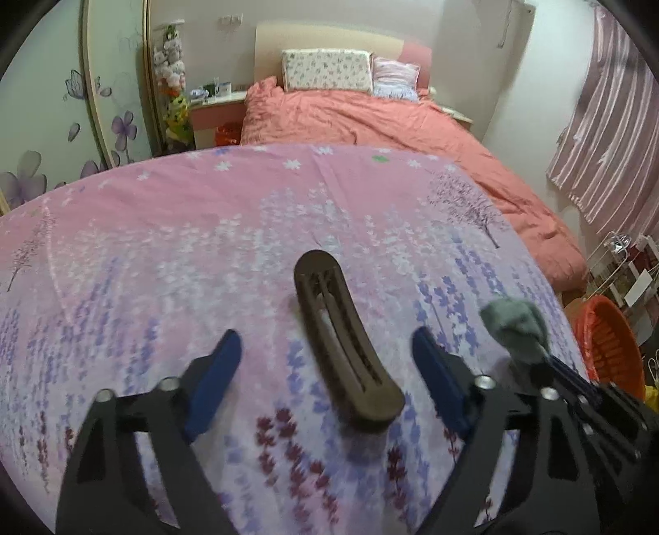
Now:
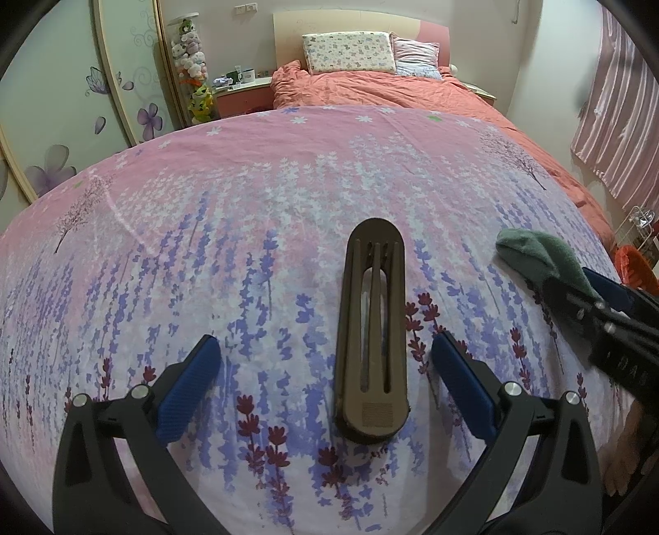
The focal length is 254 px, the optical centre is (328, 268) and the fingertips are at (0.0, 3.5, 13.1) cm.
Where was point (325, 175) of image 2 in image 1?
[220, 249]
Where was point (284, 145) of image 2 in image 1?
[195, 203]
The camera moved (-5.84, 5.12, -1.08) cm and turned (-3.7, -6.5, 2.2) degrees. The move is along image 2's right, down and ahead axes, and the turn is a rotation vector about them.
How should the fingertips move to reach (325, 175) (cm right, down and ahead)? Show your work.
Same point in image 1: (220, 249)
Lens distortion: too large to triangulate
Estimated depth: about 19.2 cm
Right of the camera: about -0.2 cm
Down from the camera: about -7.4 cm
From the fingertips = (right, down, depth) - fingertips = (-0.2, -7.4, 19.2) - (0.0, 3.5, 13.1) = (-0.2, -10.9, 6.1) cm
Between the fingers? no
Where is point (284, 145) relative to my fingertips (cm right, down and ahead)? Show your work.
Same point in image 1: (195, 203)
Lens distortion: too large to triangulate
Estimated depth: about 22.6 cm
Right of the camera: about -4.3 cm
Down from the camera: about -12.1 cm
From the fingertips = (right, down, depth) - fingertips = (-4.3, -12.1, 22.6) - (0.0, 3.5, 13.1) = (-4.3, -15.6, 9.5) cm
Between the fingers? no
